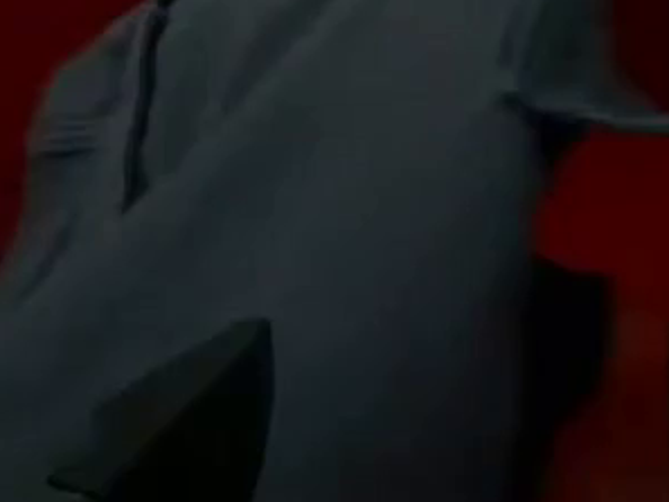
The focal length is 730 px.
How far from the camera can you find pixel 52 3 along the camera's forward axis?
398 millimetres

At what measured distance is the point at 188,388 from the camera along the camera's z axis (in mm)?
82

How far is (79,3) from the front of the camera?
40.7 centimetres

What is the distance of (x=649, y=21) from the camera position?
345mm

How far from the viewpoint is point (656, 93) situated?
36.7cm
